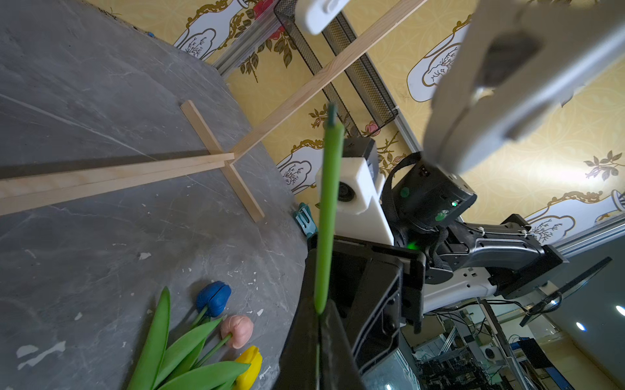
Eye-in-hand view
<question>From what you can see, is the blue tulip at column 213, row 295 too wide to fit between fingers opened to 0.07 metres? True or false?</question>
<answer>false</answer>
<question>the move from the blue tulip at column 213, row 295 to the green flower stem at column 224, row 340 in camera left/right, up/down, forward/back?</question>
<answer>right: 0.013 metres, down: 0.054 metres and forward: 0.002 metres</answer>
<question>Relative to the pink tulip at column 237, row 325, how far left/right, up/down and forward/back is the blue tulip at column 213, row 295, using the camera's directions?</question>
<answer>left: 0.027 metres, up: 0.040 metres and back: 0.008 metres</answer>
